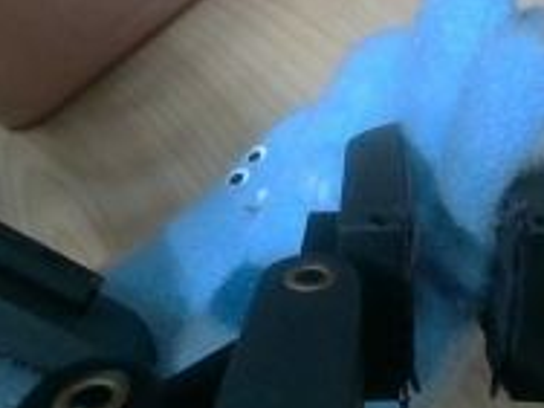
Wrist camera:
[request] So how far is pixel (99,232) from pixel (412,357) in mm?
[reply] 183
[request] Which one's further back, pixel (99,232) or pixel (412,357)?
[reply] pixel (99,232)
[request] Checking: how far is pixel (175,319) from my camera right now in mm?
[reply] 126
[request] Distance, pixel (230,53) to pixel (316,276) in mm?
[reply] 199
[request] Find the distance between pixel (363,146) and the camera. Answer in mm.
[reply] 96
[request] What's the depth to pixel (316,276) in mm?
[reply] 74
